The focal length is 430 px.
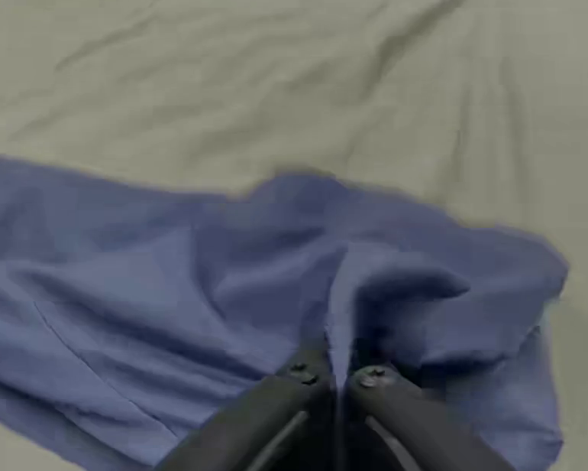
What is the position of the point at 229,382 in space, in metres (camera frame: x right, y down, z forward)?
(-0.025, 0.056, 0.159)

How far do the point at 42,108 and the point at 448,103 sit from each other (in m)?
0.322

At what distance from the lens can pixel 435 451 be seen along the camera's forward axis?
0.222 feet

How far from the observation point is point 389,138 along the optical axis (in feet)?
0.896

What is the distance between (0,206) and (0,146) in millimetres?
100

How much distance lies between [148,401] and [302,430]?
99mm

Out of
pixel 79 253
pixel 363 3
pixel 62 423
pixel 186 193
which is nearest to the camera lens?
pixel 62 423

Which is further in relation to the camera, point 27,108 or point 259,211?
point 27,108

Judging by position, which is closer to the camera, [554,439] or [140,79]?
[554,439]

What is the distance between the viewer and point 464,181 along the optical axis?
0.247 m

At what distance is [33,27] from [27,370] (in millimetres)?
421

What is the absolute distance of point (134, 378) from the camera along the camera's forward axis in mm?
162

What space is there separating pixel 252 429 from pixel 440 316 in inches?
3.21

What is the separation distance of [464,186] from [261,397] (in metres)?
0.200

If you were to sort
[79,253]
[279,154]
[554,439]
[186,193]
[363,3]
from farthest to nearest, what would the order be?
1. [363,3]
2. [279,154]
3. [186,193]
4. [79,253]
5. [554,439]

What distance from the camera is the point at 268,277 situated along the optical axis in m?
0.167

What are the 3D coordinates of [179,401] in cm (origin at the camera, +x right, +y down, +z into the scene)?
(-4.4, 6.4, 15.8)

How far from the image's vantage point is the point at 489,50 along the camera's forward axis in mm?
340

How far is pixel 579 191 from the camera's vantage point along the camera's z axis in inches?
9.27

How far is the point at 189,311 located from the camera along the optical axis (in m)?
0.168

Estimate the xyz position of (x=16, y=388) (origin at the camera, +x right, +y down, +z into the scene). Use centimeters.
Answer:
(-11.9, 7.0, 15.9)

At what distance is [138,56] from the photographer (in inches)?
13.70
